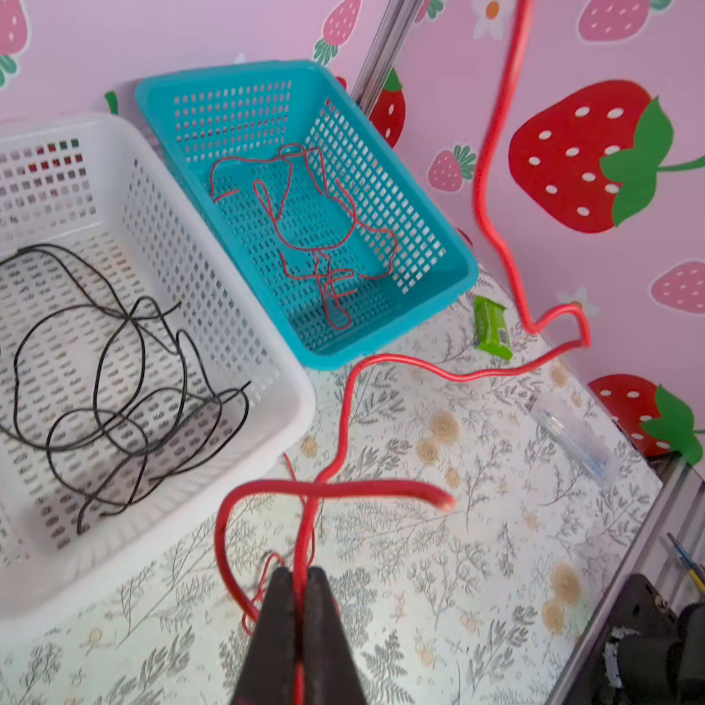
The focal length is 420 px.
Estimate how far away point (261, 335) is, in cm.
35.2
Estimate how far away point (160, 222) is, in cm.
40.3
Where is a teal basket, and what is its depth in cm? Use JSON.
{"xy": [465, 267], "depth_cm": 46.1}
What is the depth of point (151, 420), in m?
0.389
